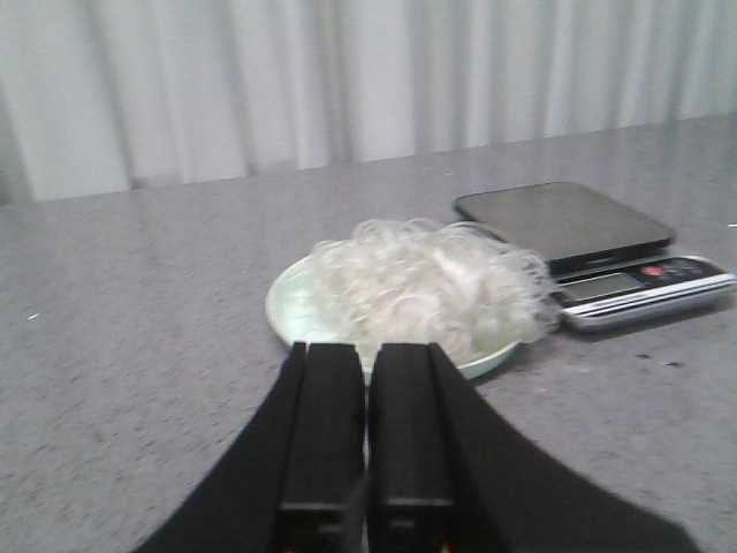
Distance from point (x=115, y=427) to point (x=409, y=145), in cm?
57
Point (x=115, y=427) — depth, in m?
0.32
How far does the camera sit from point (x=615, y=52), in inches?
34
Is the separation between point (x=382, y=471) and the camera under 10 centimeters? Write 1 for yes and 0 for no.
1
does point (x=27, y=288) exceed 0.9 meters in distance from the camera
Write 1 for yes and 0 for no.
0
